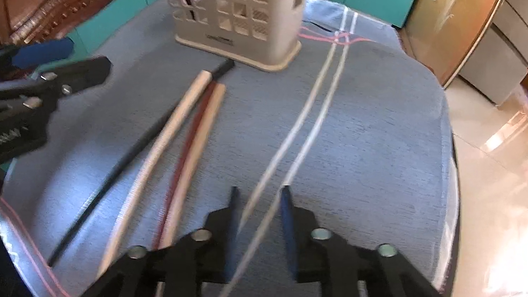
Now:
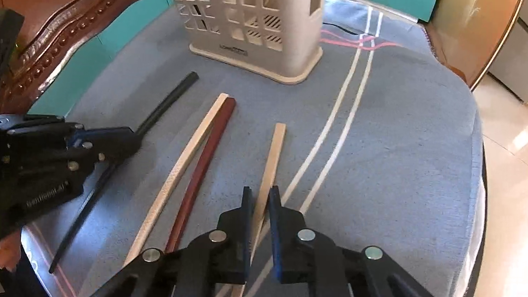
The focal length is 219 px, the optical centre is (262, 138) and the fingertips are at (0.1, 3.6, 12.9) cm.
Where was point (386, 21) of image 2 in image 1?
[360, 20]
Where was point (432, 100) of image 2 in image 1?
[403, 89]
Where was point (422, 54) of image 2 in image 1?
[393, 48]
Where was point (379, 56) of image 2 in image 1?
[353, 50]
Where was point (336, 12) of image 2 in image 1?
[314, 11]
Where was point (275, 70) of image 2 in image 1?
[258, 59]
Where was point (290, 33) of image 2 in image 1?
[275, 24]
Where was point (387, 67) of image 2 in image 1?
[360, 59]
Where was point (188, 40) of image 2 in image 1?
[174, 31]
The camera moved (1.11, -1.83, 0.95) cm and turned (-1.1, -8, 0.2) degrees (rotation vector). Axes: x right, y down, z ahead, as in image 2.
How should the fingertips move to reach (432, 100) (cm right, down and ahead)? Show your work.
In image 1: (403, 89)
Lens distortion: too large to triangulate
Depth ≈ 13.2 cm
Right of the camera ≈ 13.5 cm
Down from the camera ≈ -2.9 cm
Offset = (right, down, depth) − fingertips = (13.5, -2.9, 13.2) − (0.1, 3.6, 12.9) = (13.4, -6.5, 0.3) cm
Is that point where the fingertips would close? no
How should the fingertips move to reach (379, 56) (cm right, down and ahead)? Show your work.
In image 1: (353, 50)
Lens distortion: large, but it has little effect on this depth
Without the rotation = (353, 50) rotated by (1.1, 8, -0.2) degrees = (392, 38)
Parallax in y = 38 − 56 = -18 px
Pixels from centre = 38 − 138 = -100 px
Depth = (focal length × move down − pixels from centre × move ahead) ÷ parallax = (219 × (-1.83) − (-100) × 0.95) ÷ (-18) = (-400.77 − (-95)) ÷ (-18) = -305.77 ÷ (-18) = 17.0 cm
Right of the camera ≈ 10.8 cm
Down from the camera ≈ -7.5 cm
Offset = (right, down, depth) − fingertips = (10.8, -7.5, 17.0) − (0.1, 3.6, 12.9) = (10.7, -11.1, 4.1) cm
Is that point where the fingertips would close? no
